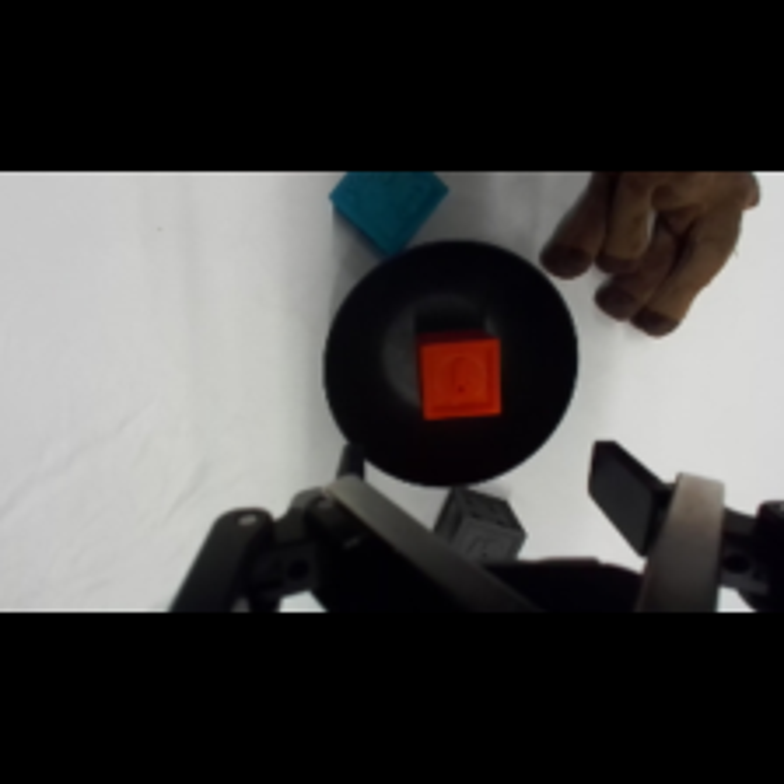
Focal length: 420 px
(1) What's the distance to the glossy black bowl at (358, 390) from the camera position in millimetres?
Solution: Roughly 332 millimetres.
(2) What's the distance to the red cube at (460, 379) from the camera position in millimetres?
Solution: Roughly 306 millimetres.
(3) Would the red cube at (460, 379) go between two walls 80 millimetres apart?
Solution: Yes.
